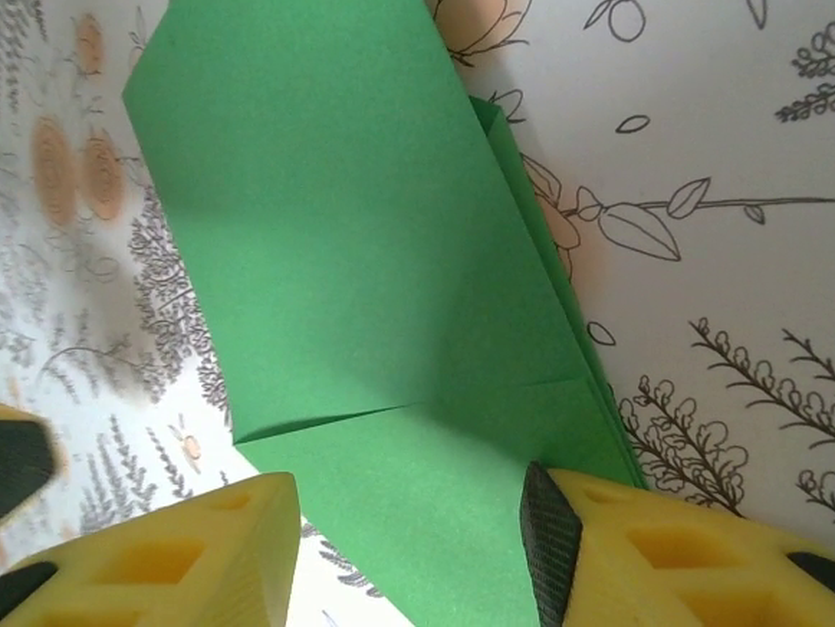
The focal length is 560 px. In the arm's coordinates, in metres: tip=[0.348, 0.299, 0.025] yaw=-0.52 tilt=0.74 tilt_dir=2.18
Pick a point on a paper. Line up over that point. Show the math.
Paper: at (337, 225)
Where the gripper would land: (460, 468)
Gap right in the image ≈ -0.028 m
Gap up in the image ≈ 0.044 m
Image right, in the arm's axes = (cos(yaw), sin(yaw)) = (cos(-0.52), sin(-0.52)) = (0.868, -0.497)
Image up, in the arm's axes = (-sin(yaw), cos(yaw)) = (0.497, 0.868)
Move = gap right × image right + gap up × image up = -0.028 × (0.868, -0.497) + 0.044 × (0.497, 0.868) = (-0.002, 0.052) m
Goal = tip + move = (0.348, 0.299) + (-0.002, 0.052) = (0.346, 0.351) m
Distance to move = √((-0.002)² + 0.052²) = 0.052 m
Already lined up (within 0.02 m)? 0.052 ≥ 0.02, so no
